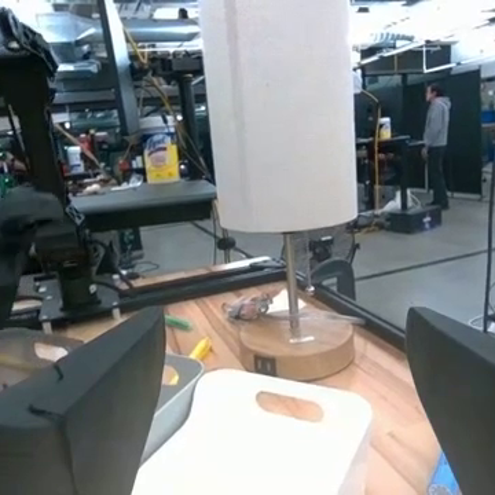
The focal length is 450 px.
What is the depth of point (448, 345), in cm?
8.7
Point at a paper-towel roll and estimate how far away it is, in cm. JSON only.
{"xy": [279, 84], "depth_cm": 39.6}
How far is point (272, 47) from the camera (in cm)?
38.8
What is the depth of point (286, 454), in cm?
31.7
